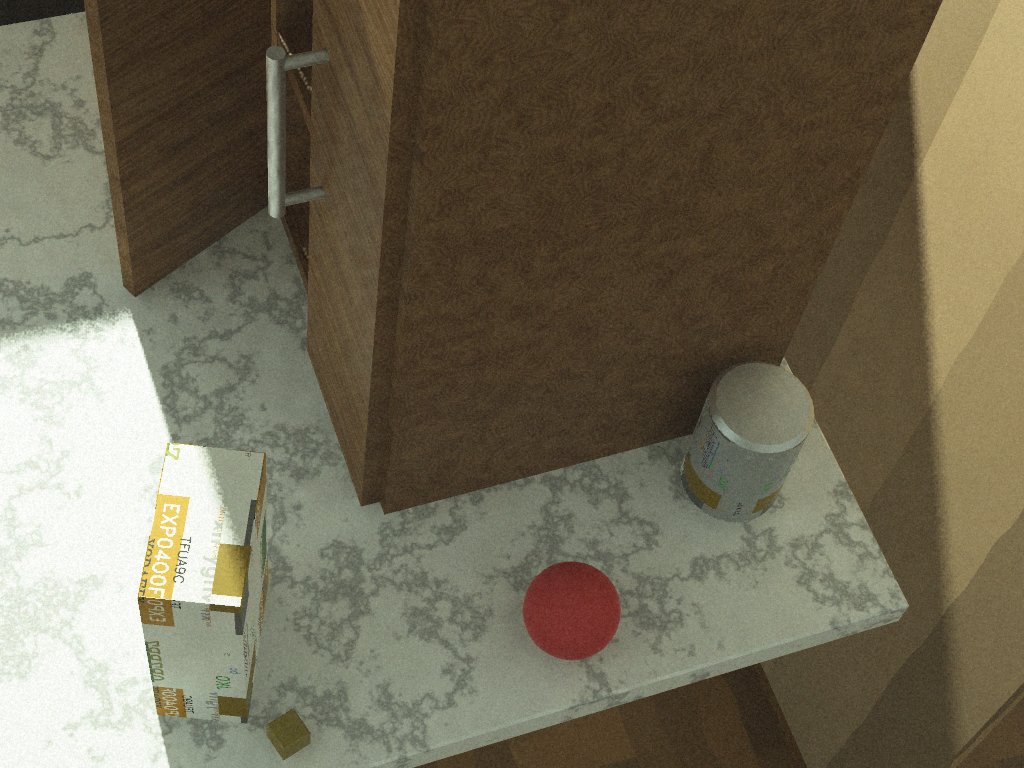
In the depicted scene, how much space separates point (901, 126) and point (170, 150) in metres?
0.644

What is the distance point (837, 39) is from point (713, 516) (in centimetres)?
42.8

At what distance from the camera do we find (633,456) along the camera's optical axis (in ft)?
4.219

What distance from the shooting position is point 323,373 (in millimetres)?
1255

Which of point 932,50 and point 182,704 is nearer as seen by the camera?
point 182,704

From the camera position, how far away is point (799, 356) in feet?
5.902

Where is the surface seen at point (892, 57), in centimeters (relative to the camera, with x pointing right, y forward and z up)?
(21.3, 97.3, 18.3)

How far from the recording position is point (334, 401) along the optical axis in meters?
1.238

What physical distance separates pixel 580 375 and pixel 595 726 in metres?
0.968

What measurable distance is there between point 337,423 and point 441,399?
148 millimetres

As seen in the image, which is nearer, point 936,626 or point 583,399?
point 583,399

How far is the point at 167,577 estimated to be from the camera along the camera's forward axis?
3.267ft

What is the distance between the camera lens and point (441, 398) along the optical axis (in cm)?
112.4

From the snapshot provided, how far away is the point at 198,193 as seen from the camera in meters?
1.277

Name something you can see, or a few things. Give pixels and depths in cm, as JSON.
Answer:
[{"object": "box", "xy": [206, 582], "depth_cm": 99.7}, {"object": "block", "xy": [288, 734], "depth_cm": 112.3}]

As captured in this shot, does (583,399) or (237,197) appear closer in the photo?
(583,399)

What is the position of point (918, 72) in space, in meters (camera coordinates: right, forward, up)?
(0.340, 1.450, 0.261)

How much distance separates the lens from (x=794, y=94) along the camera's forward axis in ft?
3.183
